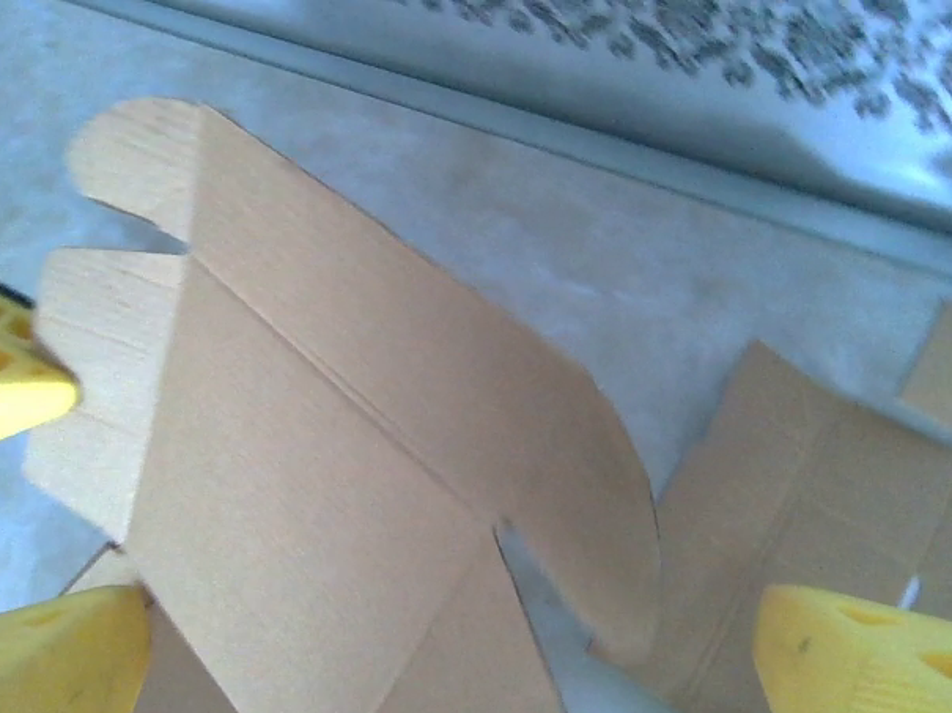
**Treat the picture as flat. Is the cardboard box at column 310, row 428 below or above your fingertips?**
above

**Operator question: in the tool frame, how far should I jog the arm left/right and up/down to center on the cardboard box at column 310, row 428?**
left by 4.1 centimeters, then down by 2.0 centimeters

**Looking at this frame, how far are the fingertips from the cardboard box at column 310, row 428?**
10.4 centimeters

